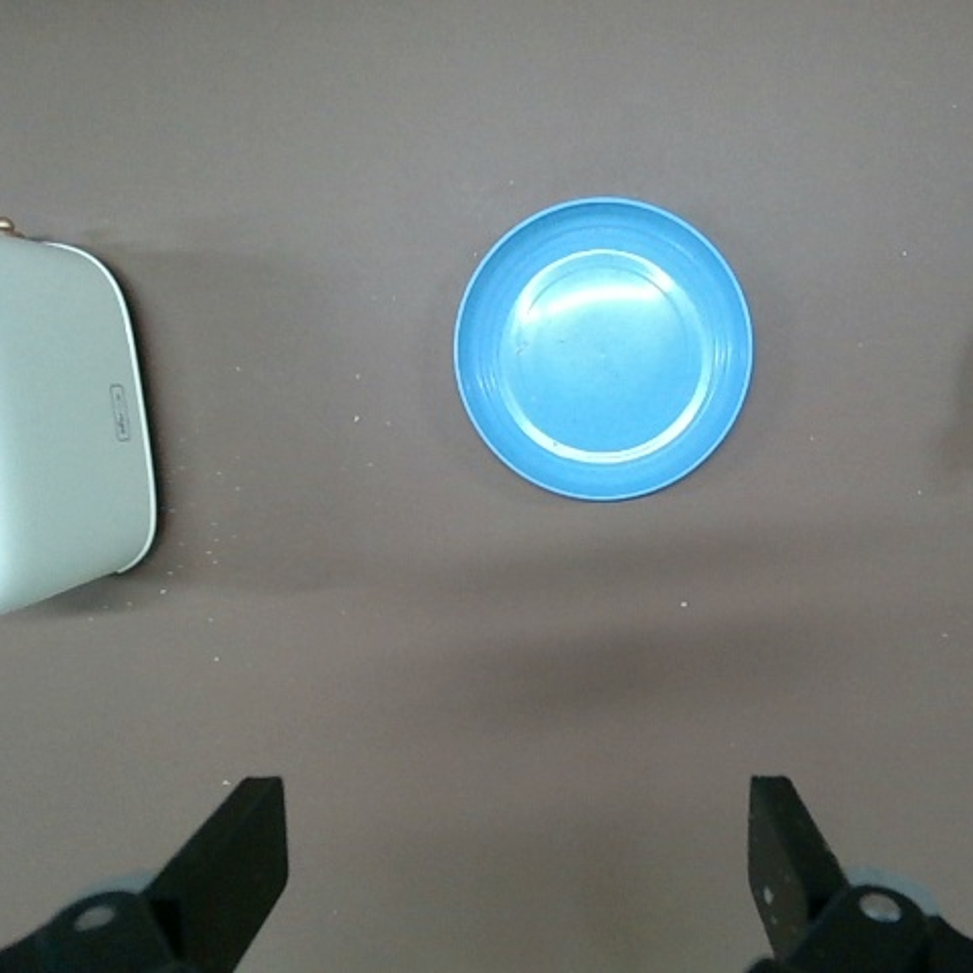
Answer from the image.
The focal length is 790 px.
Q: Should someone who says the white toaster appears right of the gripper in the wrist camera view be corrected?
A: yes
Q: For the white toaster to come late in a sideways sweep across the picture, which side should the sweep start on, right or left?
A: right
